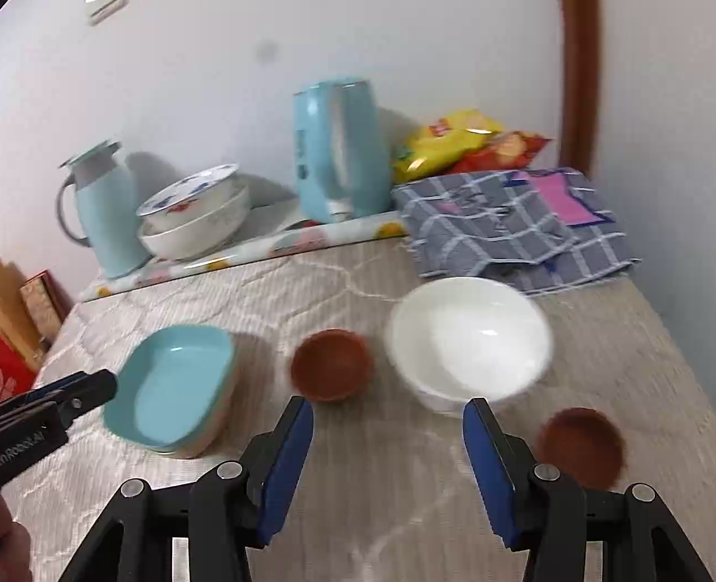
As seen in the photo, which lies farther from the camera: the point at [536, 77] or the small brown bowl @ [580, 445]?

the point at [536, 77]

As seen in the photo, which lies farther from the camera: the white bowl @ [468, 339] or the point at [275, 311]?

the point at [275, 311]

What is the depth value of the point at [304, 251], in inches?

17.9 in

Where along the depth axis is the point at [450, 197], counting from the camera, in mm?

395 mm

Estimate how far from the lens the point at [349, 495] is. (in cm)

21.6 cm

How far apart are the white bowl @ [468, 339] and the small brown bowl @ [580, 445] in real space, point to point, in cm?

12.8 cm

